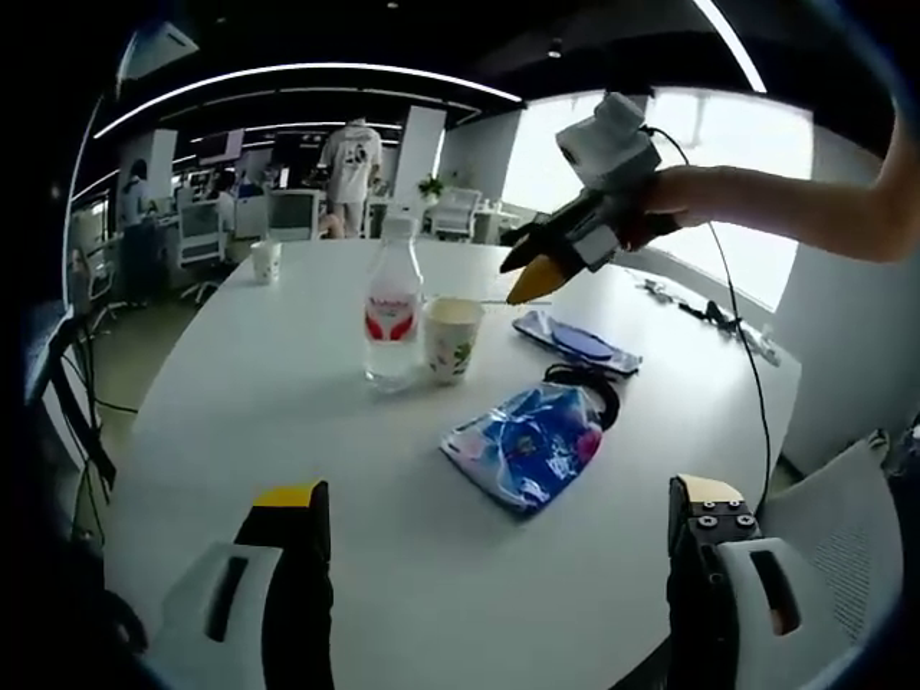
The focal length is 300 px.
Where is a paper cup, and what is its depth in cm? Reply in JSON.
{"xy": [442, 331], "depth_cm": 30.1}
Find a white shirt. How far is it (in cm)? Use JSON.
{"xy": [352, 147], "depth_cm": 186.7}
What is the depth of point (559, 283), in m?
0.224
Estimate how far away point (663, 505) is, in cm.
23.3
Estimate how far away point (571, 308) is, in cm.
67.3
